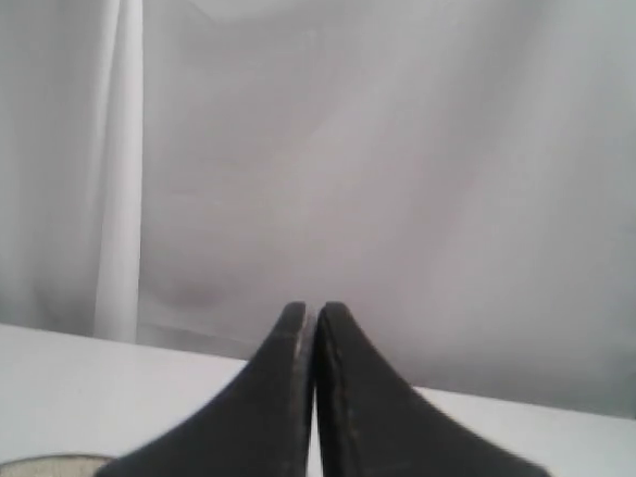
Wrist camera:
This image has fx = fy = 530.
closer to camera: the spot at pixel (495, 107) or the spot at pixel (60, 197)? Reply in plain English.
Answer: In this photo, of the spot at pixel (495, 107) and the spot at pixel (60, 197), the one closer to the camera is the spot at pixel (495, 107).
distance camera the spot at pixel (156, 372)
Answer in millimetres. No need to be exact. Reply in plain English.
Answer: From the viewpoint of this photo, the spot at pixel (156, 372) is 725 mm away.
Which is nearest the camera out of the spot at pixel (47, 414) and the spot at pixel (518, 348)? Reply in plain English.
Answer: Checking the spot at pixel (47, 414) against the spot at pixel (518, 348), the one with less depth is the spot at pixel (47, 414).
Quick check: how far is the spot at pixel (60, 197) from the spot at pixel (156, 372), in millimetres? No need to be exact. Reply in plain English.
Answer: From the spot at pixel (60, 197) to the spot at pixel (156, 372) it is 371 mm.
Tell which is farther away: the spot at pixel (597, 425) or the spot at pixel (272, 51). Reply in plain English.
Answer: Ranking the spot at pixel (597, 425) and the spot at pixel (272, 51) by depth, the farther comes out as the spot at pixel (272, 51).
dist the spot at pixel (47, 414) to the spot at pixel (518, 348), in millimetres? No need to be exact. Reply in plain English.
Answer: The distance of the spot at pixel (47, 414) from the spot at pixel (518, 348) is about 622 mm.
